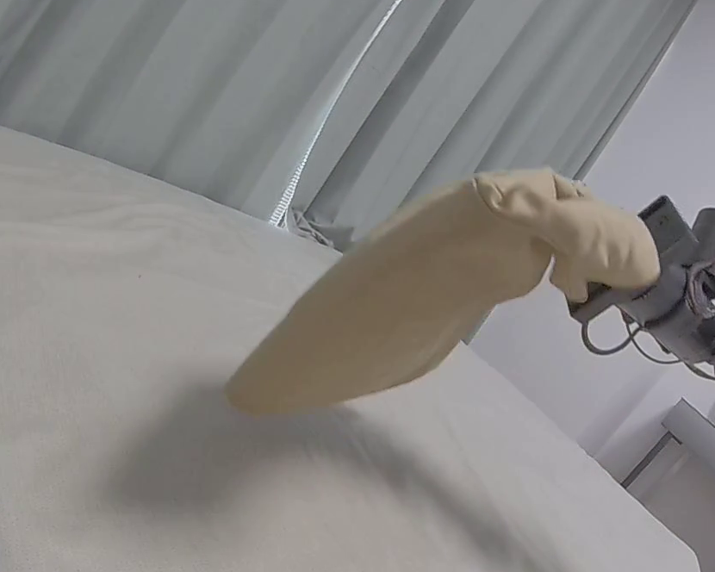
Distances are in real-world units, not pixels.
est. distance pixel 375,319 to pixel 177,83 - 110.1 cm.
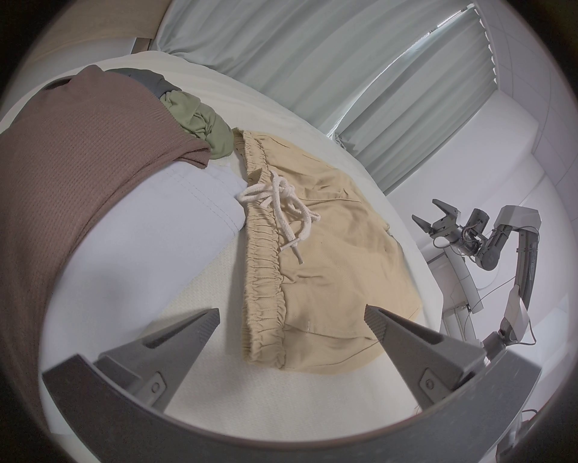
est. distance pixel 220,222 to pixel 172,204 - 3.9 cm.
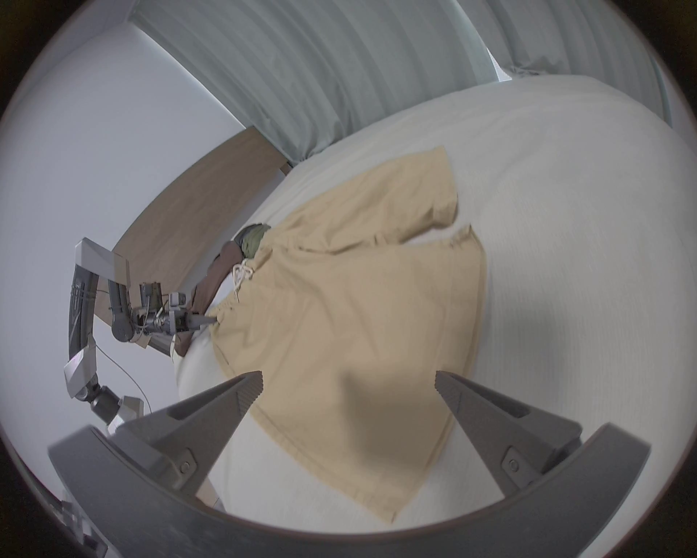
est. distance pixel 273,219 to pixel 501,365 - 69.9 cm.
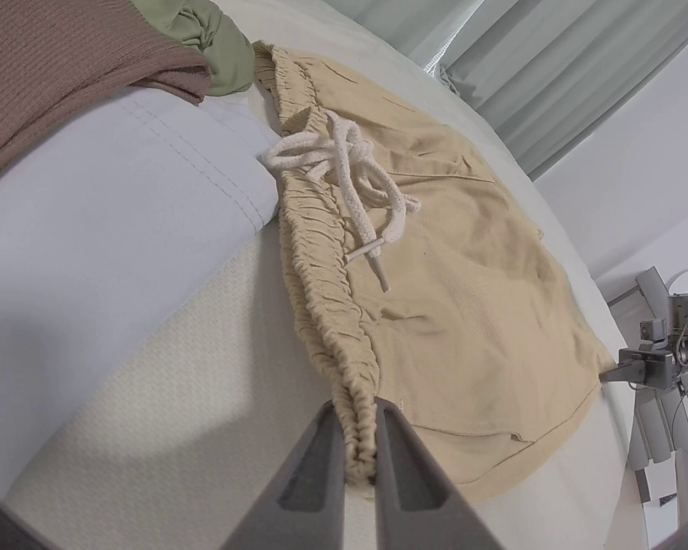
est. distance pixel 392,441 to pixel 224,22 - 24.9 cm.
